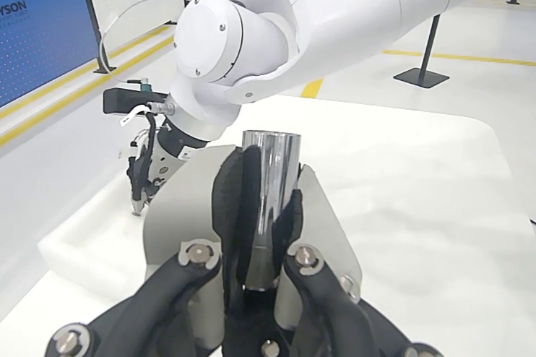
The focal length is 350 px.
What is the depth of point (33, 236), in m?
1.365
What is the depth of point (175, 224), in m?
0.098
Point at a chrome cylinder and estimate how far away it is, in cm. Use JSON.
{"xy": [277, 148], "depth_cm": 11.3}
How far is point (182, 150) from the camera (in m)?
0.386
